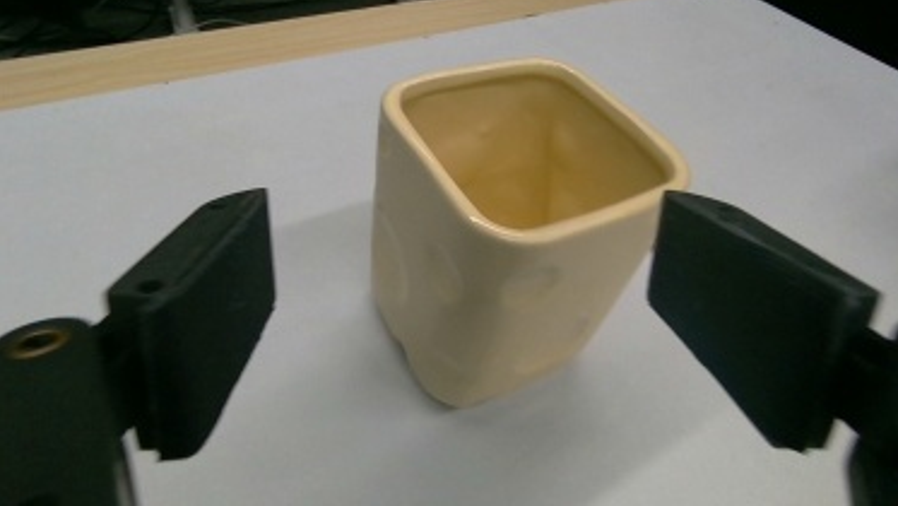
The real-world width of the cup at x=526, y=172 is close to 10 cm.
The camera sees the cup at x=526, y=172 at a depth of 23 cm.
